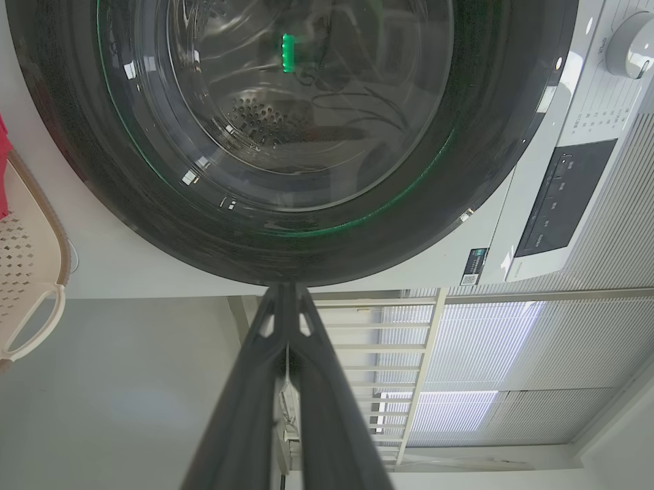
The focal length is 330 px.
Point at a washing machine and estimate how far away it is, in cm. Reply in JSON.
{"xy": [342, 145], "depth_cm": 36.8}
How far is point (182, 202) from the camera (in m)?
0.36
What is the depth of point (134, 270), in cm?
46.4
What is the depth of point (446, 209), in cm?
33.6
